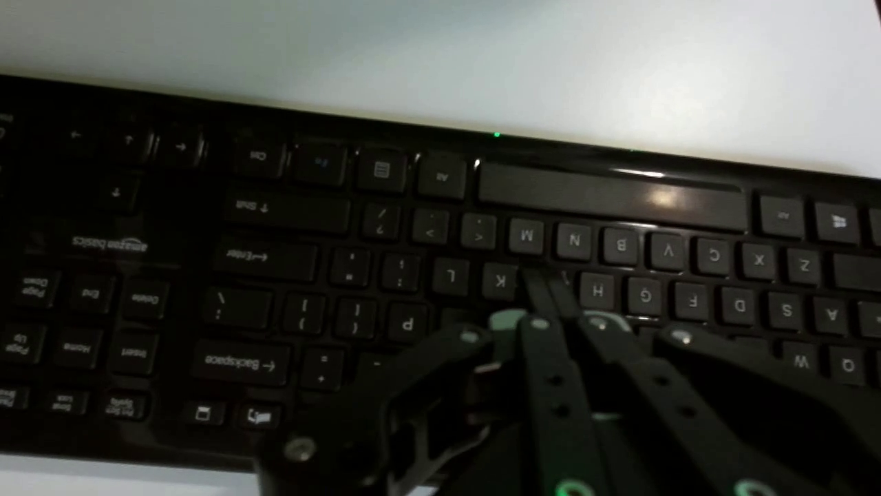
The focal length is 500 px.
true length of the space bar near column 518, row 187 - 10.9 cm
